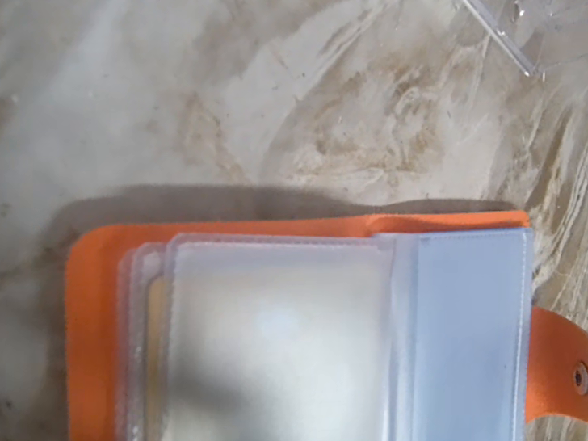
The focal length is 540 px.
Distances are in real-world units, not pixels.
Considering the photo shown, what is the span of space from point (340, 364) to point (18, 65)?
8.1cm

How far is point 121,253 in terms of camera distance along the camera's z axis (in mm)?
95

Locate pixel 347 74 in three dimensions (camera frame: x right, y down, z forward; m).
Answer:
(0.013, -0.033, 0.136)

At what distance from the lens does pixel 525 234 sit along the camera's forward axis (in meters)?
0.169

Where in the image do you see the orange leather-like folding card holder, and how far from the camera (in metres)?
(93, 383), 0.095 metres

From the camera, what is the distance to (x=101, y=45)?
3.97 inches

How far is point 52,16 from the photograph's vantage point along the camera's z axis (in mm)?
96

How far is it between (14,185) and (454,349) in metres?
0.114

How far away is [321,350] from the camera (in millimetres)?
114

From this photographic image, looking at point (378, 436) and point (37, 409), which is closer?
point (37, 409)

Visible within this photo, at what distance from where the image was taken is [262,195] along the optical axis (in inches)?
4.83

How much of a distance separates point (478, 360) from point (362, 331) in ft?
0.179

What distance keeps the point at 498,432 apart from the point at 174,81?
0.135 metres

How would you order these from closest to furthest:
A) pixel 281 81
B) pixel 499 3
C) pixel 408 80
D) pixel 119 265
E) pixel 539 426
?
pixel 119 265, pixel 281 81, pixel 408 80, pixel 499 3, pixel 539 426

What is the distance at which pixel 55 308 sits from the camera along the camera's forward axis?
0.098m

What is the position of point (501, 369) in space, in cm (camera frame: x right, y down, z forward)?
(6.4, 4.4, 16.4)

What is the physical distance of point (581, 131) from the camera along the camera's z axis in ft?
0.675

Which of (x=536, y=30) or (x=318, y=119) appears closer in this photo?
(x=318, y=119)
